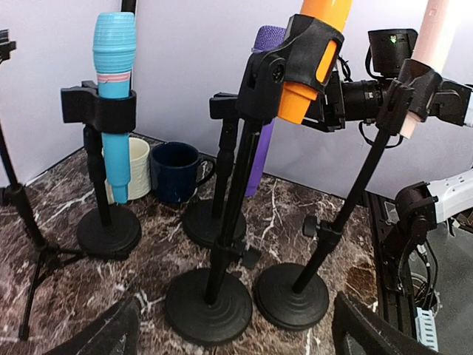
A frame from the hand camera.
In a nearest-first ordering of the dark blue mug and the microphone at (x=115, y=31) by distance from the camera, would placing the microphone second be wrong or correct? wrong
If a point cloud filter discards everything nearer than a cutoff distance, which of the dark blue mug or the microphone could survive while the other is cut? the dark blue mug
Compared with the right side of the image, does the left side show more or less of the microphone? more
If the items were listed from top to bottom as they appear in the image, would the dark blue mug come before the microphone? no
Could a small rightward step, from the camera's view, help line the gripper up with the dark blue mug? no
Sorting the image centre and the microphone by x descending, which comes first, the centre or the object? the centre
